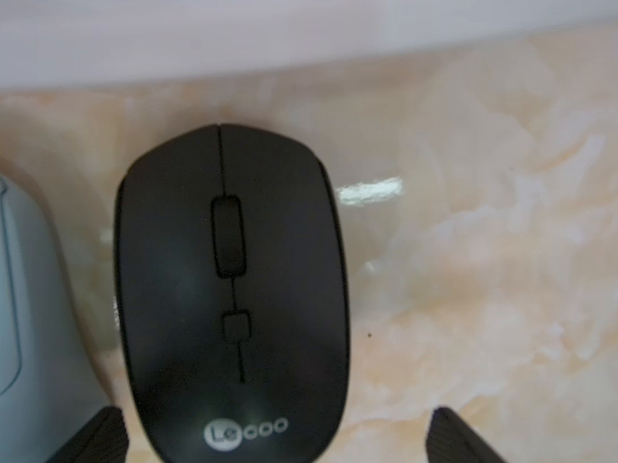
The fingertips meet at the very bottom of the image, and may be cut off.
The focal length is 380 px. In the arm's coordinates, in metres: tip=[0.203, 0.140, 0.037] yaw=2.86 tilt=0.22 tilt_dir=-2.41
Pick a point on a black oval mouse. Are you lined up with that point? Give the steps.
Black oval mouse: pixel (228, 241)
Spot straight below the gripper: (281, 437)
Offset right in the picture ≈ -0.012 m
Offset up in the picture ≈ 0.048 m
Picture right, in the arm's axes = (cos(yaw), sin(yaw)) = (cos(2.86), sin(2.86)) = (-0.961, 0.278)
Picture up, in the arm's axes = (-sin(yaw), cos(yaw)) = (-0.278, -0.961)
Move = offset right × picture right + offset up × picture up = -0.012 × (-0.961, 0.278) + 0.048 × (-0.278, -0.961) = (-0.002, -0.049) m
New position = tip + move = (0.203, 0.140) + (-0.002, -0.049) = (0.201, 0.091) m
Length of the move = √((-0.002)² + (-0.049)²) = 0.049 m
Lined up (within 0.02 m)? 0.049 ≥ 0.02, so no
